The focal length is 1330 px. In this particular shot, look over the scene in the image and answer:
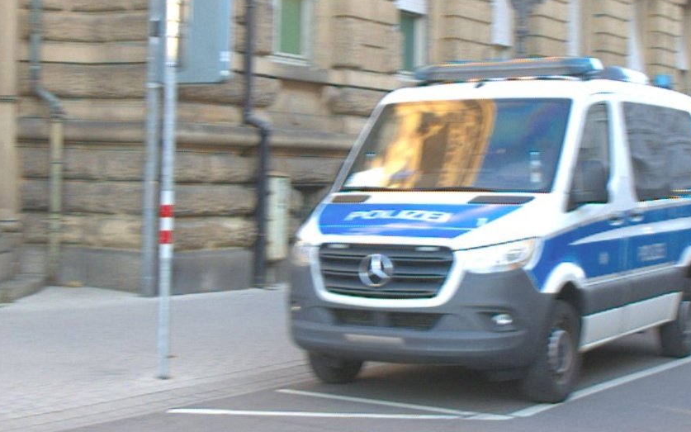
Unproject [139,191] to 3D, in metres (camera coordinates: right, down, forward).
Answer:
(-2.49, -0.29, 16.08)

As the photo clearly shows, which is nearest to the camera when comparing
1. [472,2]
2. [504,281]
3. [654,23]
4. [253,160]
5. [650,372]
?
[504,281]

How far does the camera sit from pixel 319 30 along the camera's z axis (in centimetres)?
1975

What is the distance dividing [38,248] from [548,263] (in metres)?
8.96

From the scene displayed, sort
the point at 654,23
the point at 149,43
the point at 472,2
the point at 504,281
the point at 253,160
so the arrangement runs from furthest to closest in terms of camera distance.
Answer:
the point at 654,23, the point at 472,2, the point at 253,160, the point at 149,43, the point at 504,281

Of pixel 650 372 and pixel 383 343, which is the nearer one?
pixel 383 343

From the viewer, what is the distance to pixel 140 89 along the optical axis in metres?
16.1

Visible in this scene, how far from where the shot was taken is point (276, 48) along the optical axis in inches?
738

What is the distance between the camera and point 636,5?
3164 centimetres

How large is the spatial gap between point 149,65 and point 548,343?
327 inches

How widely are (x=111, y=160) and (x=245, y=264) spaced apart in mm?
2159

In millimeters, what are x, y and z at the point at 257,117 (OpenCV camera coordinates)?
(-1159, -1230, 17449)

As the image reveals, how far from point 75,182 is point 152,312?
3.07 meters

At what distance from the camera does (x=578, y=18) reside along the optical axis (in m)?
28.6

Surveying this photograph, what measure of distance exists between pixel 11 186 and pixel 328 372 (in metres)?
7.32

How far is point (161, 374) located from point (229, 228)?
640 cm

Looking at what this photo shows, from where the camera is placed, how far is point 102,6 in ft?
54.0

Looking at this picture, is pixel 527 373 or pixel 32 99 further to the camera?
pixel 32 99

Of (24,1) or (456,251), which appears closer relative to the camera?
(456,251)

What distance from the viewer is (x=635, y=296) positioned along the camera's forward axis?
10696 millimetres

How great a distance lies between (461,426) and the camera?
8517 mm

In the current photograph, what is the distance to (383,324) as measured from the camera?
915 cm

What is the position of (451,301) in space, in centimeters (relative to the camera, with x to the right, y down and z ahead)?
(70, 53, 888)
